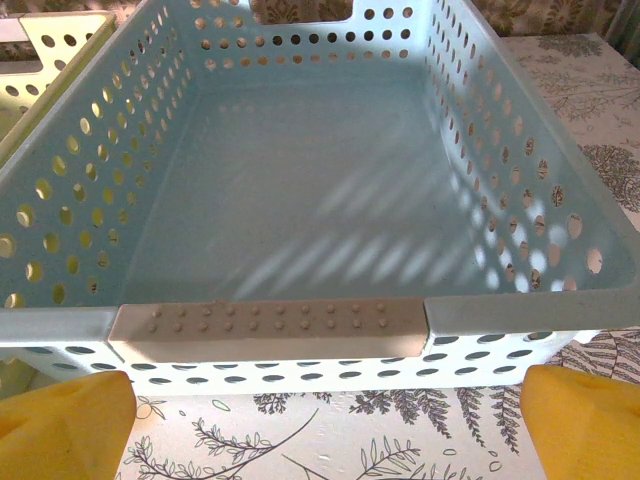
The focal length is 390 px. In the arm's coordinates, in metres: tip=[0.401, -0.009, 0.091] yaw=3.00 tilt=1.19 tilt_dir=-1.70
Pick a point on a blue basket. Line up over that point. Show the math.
Blue basket: at (370, 157)
Going straight down, the gripper lands at: (335, 466)
Error right in the picture ~ 0.031 m
Error up in the picture ~ 0.182 m
Picture right, in the arm's axes = (cos(yaw), sin(yaw)) = (cos(3.00), sin(3.00)) = (-0.990, 0.141)
Picture up, in the arm's axes = (-sin(yaw), cos(yaw)) = (-0.141, -0.990)
Move = error right * picture right + error up * picture up = 0.031 * (-0.990, 0.141) + 0.182 * (-0.141, -0.990) = (-0.056, -0.176) m
Goal = tip + move = (0.401, -0.009) + (-0.056, -0.176) = (0.345, -0.185) m
Length of the move = sqrt((-0.056)**2 + (-0.176)**2) = 0.185 m
Lined up before moving (within 0.02 m)? 0.185 >= 0.02, so no
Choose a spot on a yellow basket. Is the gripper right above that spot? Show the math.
Yellow basket: at (67, 39)
Going straight down, the gripper lands at: (335, 466)
Error right in the picture ~ -0.169 m
Error up in the picture ~ 0.239 m
Picture right, in the arm's axes = (cos(yaw), sin(yaw)) = (cos(3.00), sin(3.00)) = (-0.990, 0.141)
Picture up, in the arm's axes = (-sin(yaw), cos(yaw)) = (-0.141, -0.990)
Move = error right * picture right + error up * picture up = -0.169 * (-0.990, 0.141) + 0.239 * (-0.141, -0.990) = (0.134, -0.260) m
Goal = tip + move = (0.401, -0.009) + (0.134, -0.260) = (0.535, -0.269) m
Length of the move = sqrt(0.134**2 + (-0.260)**2) = 0.292 m
Lined up (within 0.02 m)? 0.292 >= 0.02, so no
